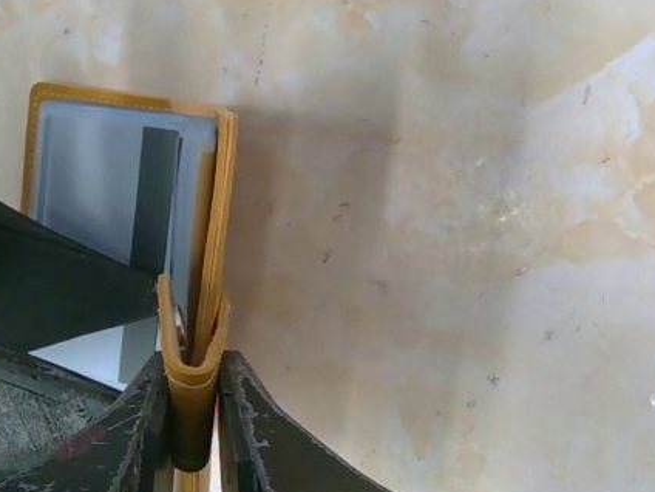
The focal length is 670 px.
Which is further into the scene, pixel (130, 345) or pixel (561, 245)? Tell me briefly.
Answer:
Pixel (130, 345), by depth.
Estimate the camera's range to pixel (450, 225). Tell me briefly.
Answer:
18.1 centimeters from the camera.
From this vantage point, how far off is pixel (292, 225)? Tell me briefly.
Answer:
19.8 centimeters, roughly.
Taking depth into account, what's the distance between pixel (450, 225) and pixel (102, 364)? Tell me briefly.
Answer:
approx 11.6 centimeters
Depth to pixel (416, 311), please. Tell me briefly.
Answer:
Looks like 18.6 centimeters.
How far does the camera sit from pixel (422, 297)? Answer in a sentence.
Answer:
I'd estimate 18.5 centimeters.
